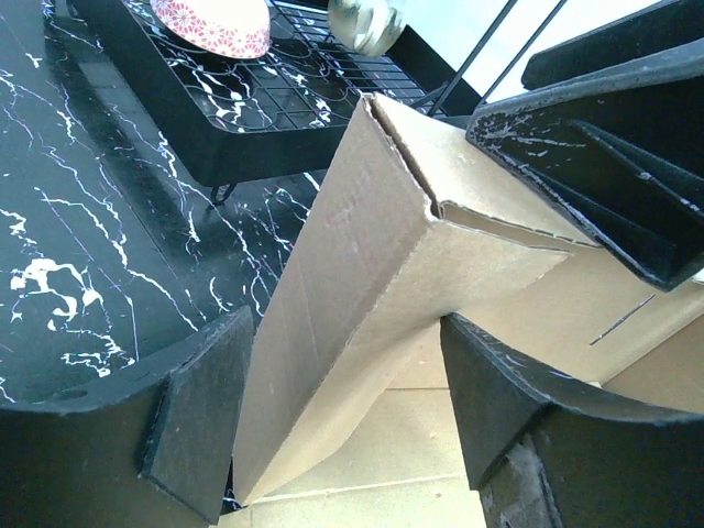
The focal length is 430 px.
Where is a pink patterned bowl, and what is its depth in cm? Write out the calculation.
Pixel: (231, 28)
Opposite edges: (169, 29), (270, 29)
Size in the image = 270 − 169 = 101 px
True size ≈ 9.4 cm
Depth = focal length × true size ÷ size in the image = 430 × 9.4 ÷ 101 = 40.0 cm
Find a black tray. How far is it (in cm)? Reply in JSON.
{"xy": [270, 116], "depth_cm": 42.7}
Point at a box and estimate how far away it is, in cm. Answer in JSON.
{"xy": [421, 231], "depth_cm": 10.2}
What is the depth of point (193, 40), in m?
0.39
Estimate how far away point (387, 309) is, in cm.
12.2
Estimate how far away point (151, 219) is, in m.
0.29
